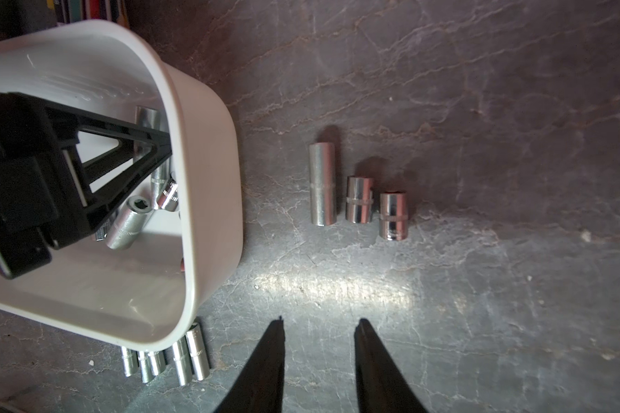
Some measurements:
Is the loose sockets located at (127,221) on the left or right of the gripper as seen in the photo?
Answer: Left.
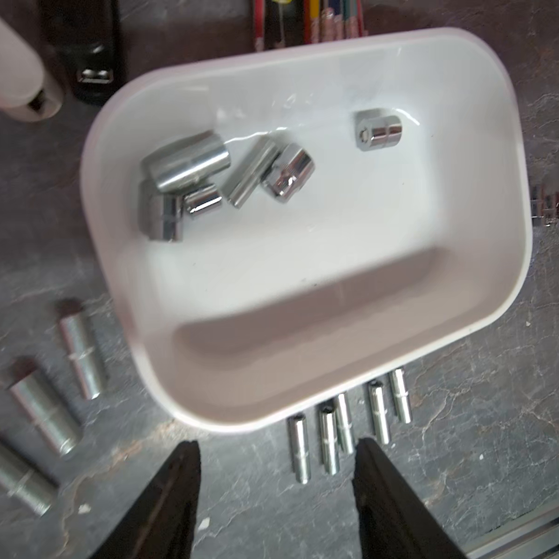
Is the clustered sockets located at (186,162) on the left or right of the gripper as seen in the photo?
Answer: Left.
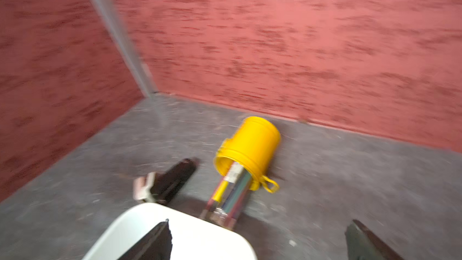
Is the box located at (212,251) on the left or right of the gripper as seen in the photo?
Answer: Left.
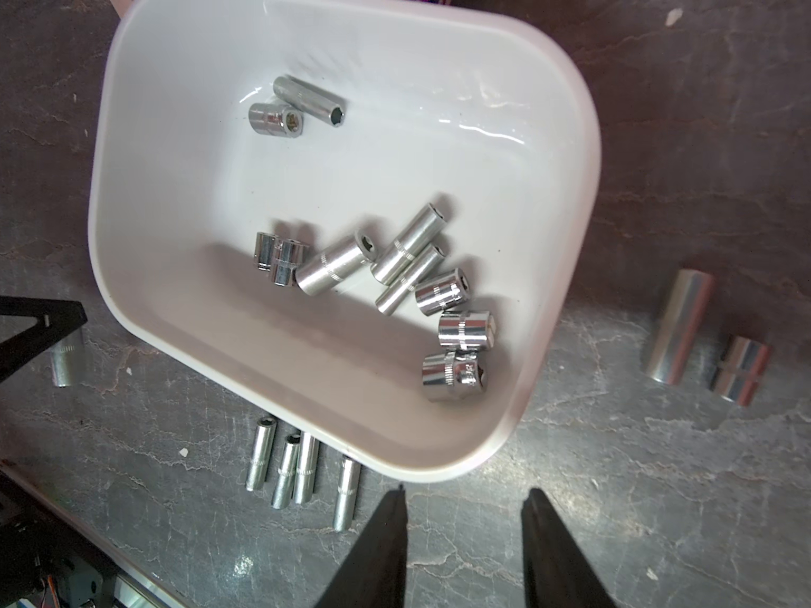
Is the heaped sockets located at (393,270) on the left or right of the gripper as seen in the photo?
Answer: Left.
